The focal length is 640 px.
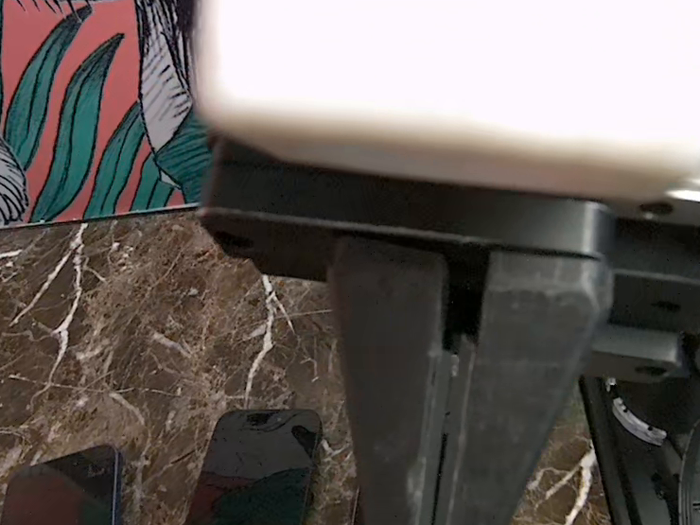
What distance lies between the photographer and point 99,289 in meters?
0.558

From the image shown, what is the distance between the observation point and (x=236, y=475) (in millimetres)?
396

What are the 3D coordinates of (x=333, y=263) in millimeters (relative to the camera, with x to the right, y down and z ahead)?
(-2, 1, 108)

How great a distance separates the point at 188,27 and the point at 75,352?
0.883 ft

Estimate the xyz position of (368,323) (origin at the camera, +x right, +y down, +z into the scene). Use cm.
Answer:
(0.3, 1.0, 10.4)

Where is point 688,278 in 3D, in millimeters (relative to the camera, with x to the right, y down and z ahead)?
(64, 3, 114)

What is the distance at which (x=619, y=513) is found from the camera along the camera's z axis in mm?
333

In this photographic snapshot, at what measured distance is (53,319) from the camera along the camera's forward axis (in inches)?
21.40

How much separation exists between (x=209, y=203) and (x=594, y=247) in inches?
2.54

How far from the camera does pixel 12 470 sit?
1.459ft

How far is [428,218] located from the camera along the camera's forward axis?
105 mm

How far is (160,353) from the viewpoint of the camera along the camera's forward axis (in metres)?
0.494

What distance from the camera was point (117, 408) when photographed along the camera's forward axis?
1.524 ft

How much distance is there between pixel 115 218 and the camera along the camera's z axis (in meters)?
0.628

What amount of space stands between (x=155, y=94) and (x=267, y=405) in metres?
0.317

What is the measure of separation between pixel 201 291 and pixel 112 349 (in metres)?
0.078

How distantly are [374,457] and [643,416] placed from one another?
0.294 metres
